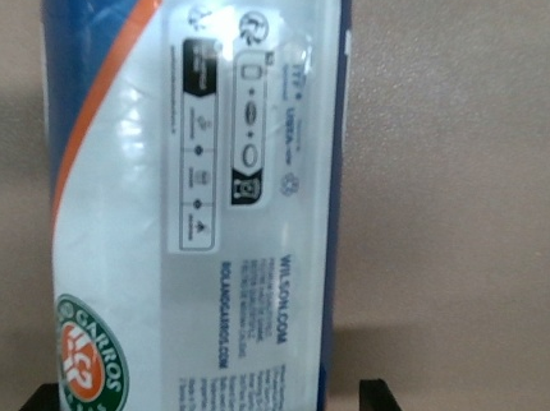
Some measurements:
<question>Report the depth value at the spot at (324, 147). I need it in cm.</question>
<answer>11 cm.</answer>
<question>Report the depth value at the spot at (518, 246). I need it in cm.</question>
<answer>18 cm.</answer>
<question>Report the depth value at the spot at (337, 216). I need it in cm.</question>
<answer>12 cm.</answer>
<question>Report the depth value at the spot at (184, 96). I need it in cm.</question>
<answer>9 cm.</answer>
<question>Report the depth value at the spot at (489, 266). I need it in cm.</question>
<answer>18 cm.</answer>
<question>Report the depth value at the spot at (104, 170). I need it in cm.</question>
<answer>9 cm.</answer>
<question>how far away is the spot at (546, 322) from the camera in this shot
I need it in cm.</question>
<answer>18 cm.</answer>
